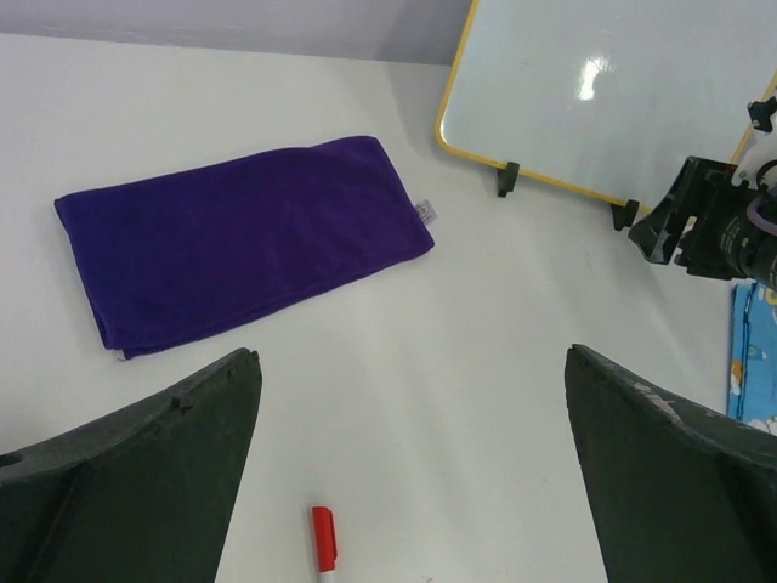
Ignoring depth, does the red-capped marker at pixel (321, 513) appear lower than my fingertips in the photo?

Yes.

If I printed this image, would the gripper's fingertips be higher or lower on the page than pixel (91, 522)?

Higher.

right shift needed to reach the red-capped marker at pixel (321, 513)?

No

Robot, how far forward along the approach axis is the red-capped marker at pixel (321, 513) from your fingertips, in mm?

About 33 millimeters.

